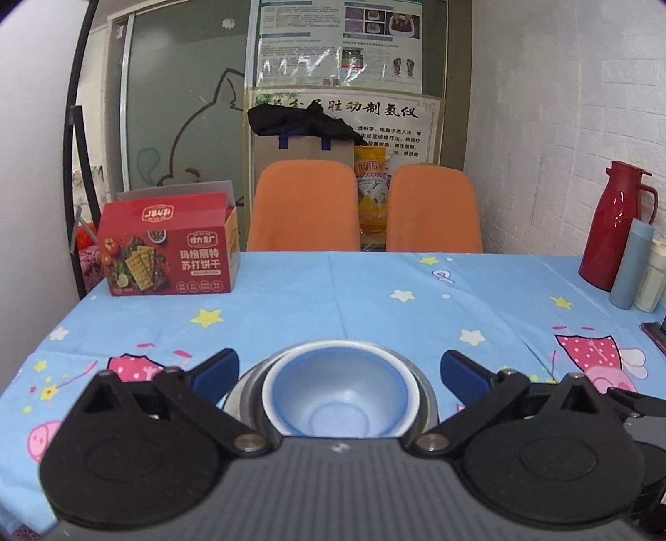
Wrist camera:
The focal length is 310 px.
1. Camera distance of the surface at 448,135? A rough figure will do.
1.37 metres.
2. which one is more distant the surface at 127,136 or the surface at 421,338
the surface at 127,136
3. quick q: the surface at 251,232 under 2 metres from the cam? Write 1 for yes and 0 for no.
1
